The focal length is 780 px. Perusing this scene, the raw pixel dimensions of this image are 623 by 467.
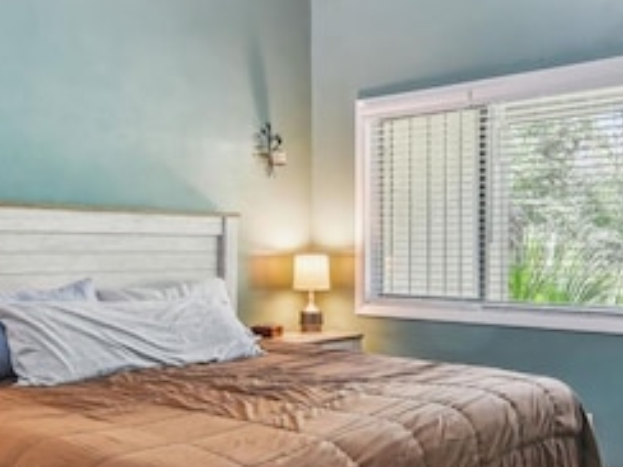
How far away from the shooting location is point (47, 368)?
2790 mm

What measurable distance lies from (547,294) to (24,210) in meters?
2.64

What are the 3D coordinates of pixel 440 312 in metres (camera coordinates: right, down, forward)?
(0.74, 0.45, 4.43)

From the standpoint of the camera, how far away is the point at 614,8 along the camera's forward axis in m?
3.84

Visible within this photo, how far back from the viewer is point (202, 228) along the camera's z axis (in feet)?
14.2

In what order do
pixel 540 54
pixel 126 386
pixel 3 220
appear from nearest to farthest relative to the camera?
pixel 126 386
pixel 3 220
pixel 540 54

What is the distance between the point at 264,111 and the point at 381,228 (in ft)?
3.37

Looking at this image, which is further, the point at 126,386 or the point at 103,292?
the point at 103,292

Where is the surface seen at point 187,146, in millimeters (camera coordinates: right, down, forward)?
(-694, -483, 4367)

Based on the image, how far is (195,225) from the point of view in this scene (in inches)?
168

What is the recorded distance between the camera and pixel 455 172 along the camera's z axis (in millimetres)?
4490

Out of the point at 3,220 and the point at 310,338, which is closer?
the point at 3,220

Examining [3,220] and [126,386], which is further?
[3,220]

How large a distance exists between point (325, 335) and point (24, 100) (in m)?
2.05

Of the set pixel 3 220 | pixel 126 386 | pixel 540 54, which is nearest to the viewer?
pixel 126 386

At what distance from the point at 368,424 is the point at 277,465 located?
1.44 feet

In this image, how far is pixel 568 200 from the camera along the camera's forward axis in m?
4.04

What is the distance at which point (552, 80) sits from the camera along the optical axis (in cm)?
399

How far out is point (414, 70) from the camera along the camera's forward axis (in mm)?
4598

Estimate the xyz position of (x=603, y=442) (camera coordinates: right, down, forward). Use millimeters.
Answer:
(1444, 1037, 3820)

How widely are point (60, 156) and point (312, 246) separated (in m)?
1.88

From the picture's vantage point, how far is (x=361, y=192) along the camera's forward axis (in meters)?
4.87

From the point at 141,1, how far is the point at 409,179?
1.84 meters
